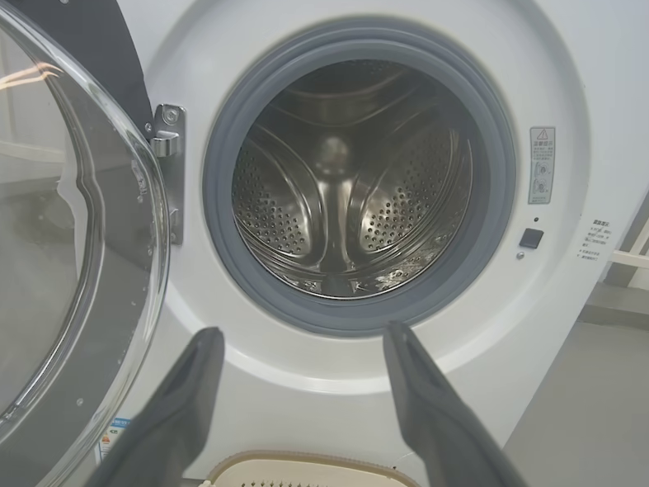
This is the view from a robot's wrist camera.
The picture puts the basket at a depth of 51cm.
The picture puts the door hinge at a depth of 36cm.
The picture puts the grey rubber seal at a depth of 35cm.
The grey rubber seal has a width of 31cm.
